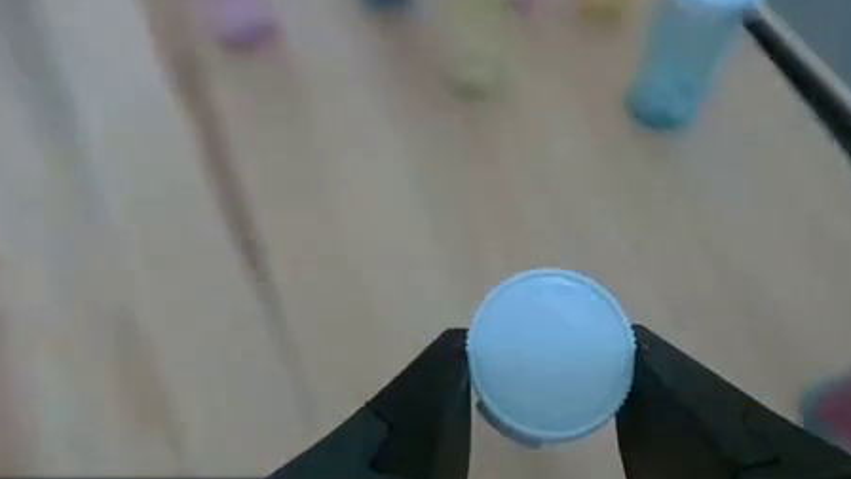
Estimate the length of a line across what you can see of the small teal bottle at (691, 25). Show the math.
True span ≈ 2.4 cm
Edge pixels: (653, 16), (734, 37)
Span in pixels = √((734 − 653)² + (37 − 16)²) = 84 px
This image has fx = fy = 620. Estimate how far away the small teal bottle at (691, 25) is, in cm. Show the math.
Distance = focal length × true span ÷ span in pixels = 620 × 2.4 ÷ 84 = 17.7 cm
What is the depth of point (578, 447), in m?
0.175
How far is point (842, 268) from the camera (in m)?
0.195
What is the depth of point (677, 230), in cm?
20.2
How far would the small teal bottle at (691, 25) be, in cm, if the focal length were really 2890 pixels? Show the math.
Distance = focal length × true span ÷ span in pixels = 2890 × 2.4 ÷ 84 = 82.6 cm
